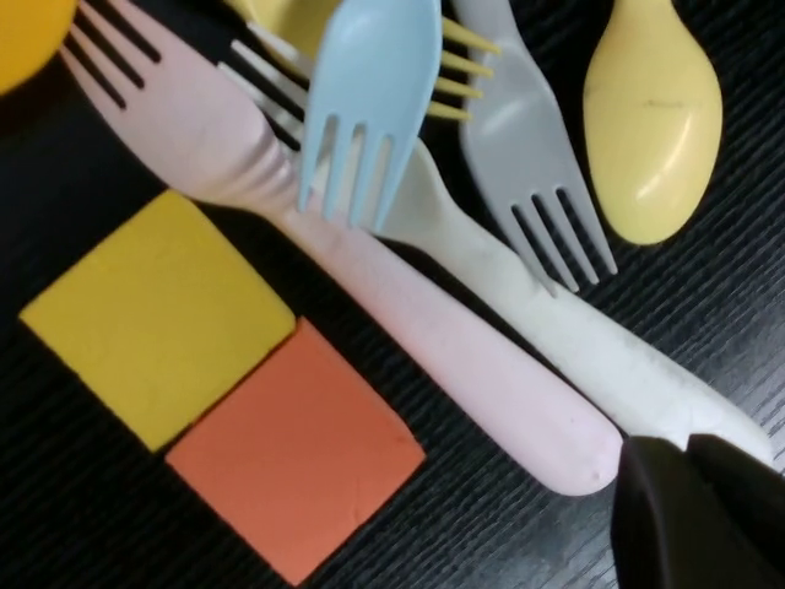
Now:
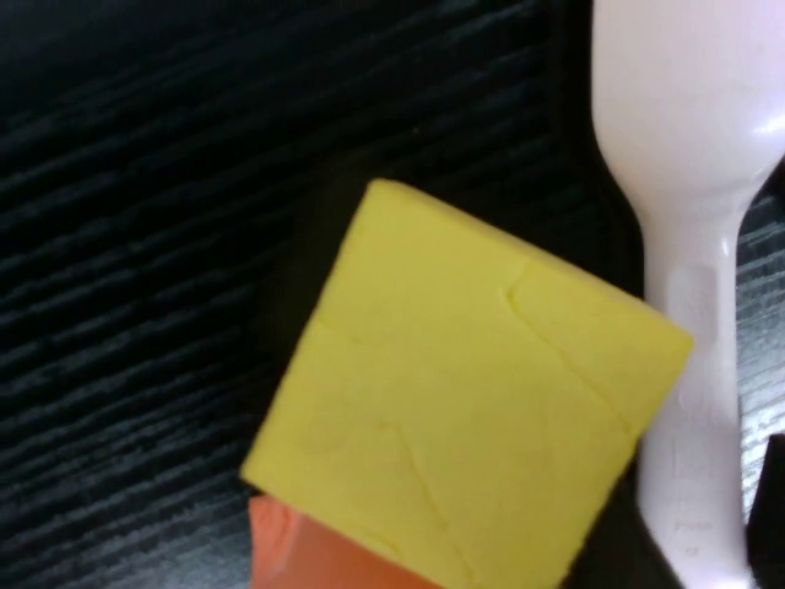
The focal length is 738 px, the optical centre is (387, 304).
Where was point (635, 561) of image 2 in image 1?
on the gripper
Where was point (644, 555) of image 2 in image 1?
on the gripper
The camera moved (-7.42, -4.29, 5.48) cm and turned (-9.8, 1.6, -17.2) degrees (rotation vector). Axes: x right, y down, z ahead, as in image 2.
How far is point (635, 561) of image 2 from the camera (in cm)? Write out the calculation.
In image 1: it moves with the camera, so can't triangulate
Depth ≈ 8.2 cm
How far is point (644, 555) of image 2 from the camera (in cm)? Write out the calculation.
In image 1: it moves with the camera, so can't triangulate
Depth ≈ 8.2 cm
